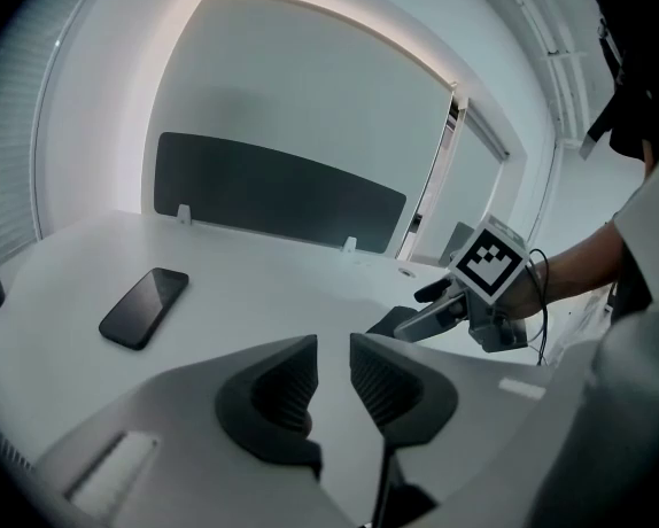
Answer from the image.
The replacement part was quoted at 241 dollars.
Out of the white desk located at (257, 290) and pixel (355, 227), which is closer in? -> The white desk located at (257, 290)
What is the distance between the camera and pixel (206, 307)? -> 0.22 metres
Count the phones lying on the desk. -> One
Find the distance between pixel (315, 96) and the camera. -> 0.47 metres
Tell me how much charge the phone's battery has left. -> Can't tell from the photo
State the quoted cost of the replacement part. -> 241 dollars
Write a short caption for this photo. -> Gripper's view across an office desk
